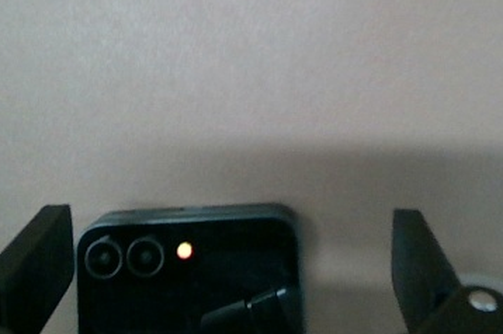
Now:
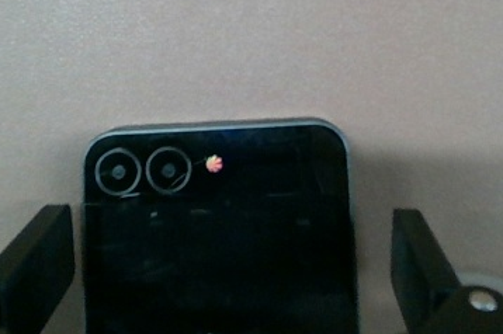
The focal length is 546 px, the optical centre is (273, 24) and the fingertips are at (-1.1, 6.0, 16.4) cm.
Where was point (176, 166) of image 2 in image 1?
[151, 253]
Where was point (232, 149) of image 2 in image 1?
[199, 238]
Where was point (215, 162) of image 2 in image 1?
[186, 248]
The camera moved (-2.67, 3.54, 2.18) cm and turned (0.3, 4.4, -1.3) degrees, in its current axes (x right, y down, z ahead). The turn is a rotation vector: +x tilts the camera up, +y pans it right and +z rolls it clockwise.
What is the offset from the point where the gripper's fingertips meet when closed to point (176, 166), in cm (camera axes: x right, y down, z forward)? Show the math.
Match in image 1: (151, 253)
Lens distortion: small
Corrected for the turn = (151, 253) rotated by (-0.3, -4.4, 1.3) degrees = (100, 258)
Disparity in y = 258 − 166 = 92 px
Pixels from centre = 258 − 24 = 234 px
Depth = (focal length × move down − pixels from centre × move ahead) ÷ disparity = (546 × 3.54 − 234 × 2.18) ÷ 92 = (1932.84 − 510.12) ÷ 92 = 1422.72 ÷ 92 = 15.5 cm
Right of the camera = (x − centre x) × depth ÷ focal length = (176 − 273) × 15.5 ÷ 546 = -2.8 cm
Down from the camera = (y − centre y) × depth ÷ focal length = (166 − 24) × 15.5 ÷ 546 = 4.0 cm
Offset = (right, down, depth) − fingertips = (-2.8, 4.0, 15.5) − (-1.1, 6.0, 16.4) = (-1.7, -2.0, -0.9) cm
Between the fingers? no
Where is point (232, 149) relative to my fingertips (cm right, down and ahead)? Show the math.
Match in image 1: (199, 238)
Lens distortion: small
Corrected for the turn = (199, 238) rotated by (-0.3, -4.4, 1.3) degrees = (151, 242)
Disparity in y = 242 − 149 = 93 px
Pixels from centre = 242 − 24 = 218 px
Depth = (focal length × move down − pixels from centre × move ahead) ÷ disparity = (546 × 3.54 − 218 × 2.18) ÷ 93 = (1932.84 − 475.24) ÷ 93 = 1457.6 ÷ 93 = 15.7 cm
Right of the camera = (x − centre x) × depth ÷ focal length = (232 − 273) × 15.7 ÷ 546 = -1.2 cm
Down from the camera = (y − centre y) × depth ÷ focal length = (149 − 24) × 15.7 ÷ 546 = 3.6 cm
Offset = (right, down, depth) − fingertips = (-1.2, 3.6, 15.7) − (-1.1, 6.0, 16.4) = (-0.1, -2.4, -0.7) cm
Between the fingers? no
